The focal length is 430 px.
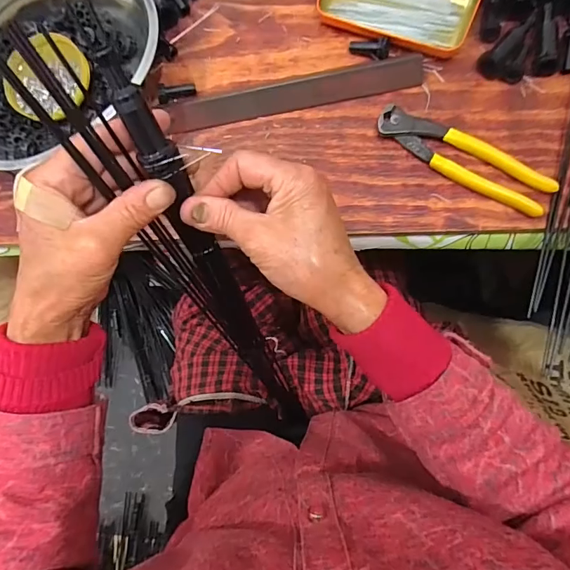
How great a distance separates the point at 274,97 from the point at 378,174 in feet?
0.419

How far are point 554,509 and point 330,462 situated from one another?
179 mm

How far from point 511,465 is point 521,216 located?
223 mm

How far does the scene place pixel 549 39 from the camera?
0.393 m

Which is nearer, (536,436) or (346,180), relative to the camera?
(536,436)

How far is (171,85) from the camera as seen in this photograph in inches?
17.16

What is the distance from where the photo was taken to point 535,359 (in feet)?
1.971

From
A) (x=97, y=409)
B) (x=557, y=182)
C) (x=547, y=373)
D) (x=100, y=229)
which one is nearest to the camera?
(x=100, y=229)

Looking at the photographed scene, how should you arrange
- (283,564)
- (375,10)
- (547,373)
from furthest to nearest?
(547,373)
(375,10)
(283,564)

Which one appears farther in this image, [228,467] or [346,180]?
[228,467]

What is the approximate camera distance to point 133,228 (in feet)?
0.859

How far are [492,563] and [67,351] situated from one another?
26.7 cm

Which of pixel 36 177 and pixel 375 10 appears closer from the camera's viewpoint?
pixel 36 177

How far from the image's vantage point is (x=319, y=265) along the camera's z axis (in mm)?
254

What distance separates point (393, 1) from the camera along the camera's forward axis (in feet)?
1.409

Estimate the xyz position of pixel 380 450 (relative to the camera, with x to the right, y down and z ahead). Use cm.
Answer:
(9.2, 15.8, 40.7)

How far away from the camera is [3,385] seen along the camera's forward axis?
0.872ft

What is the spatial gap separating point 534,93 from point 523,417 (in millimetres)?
304

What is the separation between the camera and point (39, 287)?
25.6 centimetres

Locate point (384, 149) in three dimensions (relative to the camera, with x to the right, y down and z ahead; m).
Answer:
(0.095, -0.130, 0.406)

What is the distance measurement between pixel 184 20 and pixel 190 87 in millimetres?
83

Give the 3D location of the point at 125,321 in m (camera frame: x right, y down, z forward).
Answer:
(-0.435, 0.098, 1.159)

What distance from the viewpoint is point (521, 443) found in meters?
0.272
